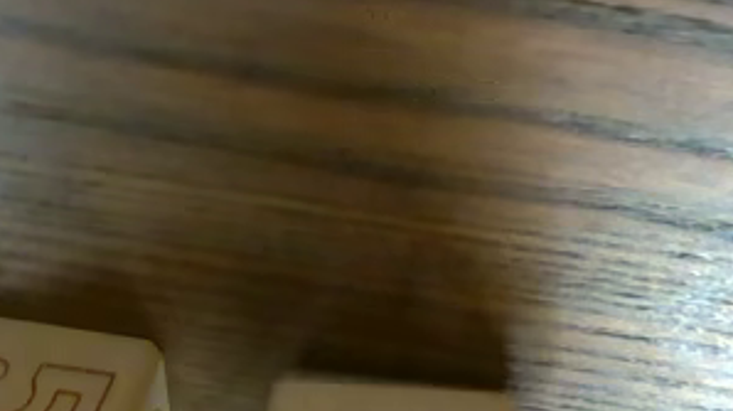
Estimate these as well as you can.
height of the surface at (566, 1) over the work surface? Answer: It's 0.0 centimeters up.
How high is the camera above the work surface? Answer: The camera is at 7.3 centimeters.
